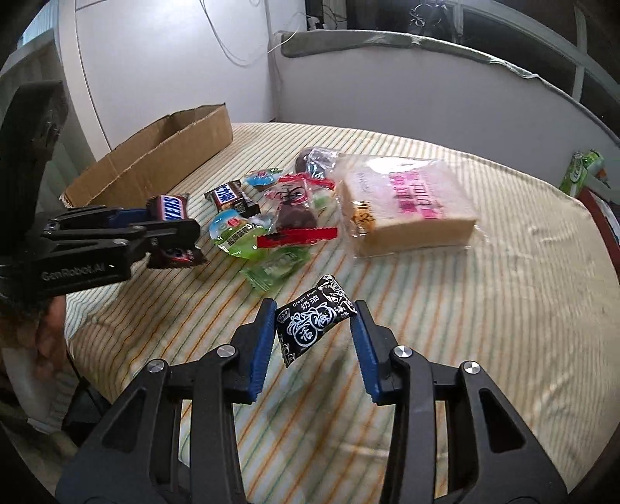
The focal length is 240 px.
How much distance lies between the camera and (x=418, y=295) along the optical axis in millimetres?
143

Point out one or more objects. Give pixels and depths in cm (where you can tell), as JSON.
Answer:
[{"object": "striped cloth", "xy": [503, 310], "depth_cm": 12.4}, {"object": "green package", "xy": [581, 173]}]

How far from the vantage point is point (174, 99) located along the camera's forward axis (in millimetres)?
391

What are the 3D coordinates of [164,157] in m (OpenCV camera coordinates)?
(-0.169, -0.101, 0.226)

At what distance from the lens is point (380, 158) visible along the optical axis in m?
0.188

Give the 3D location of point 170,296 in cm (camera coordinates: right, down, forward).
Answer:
(-10.4, 3.8, 15.3)

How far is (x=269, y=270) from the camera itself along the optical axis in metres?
0.161

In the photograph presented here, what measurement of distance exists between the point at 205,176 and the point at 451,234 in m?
0.273

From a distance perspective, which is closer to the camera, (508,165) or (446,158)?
(446,158)

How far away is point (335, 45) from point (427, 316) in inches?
29.61

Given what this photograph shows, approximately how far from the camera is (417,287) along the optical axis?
0.147m

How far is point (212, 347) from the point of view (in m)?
0.128

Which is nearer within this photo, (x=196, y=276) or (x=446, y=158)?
(x=196, y=276)

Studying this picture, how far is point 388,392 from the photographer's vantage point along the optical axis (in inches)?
2.43

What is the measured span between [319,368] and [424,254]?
4.35 inches

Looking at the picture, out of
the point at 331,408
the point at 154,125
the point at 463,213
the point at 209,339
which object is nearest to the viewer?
the point at 331,408

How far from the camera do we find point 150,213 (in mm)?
149
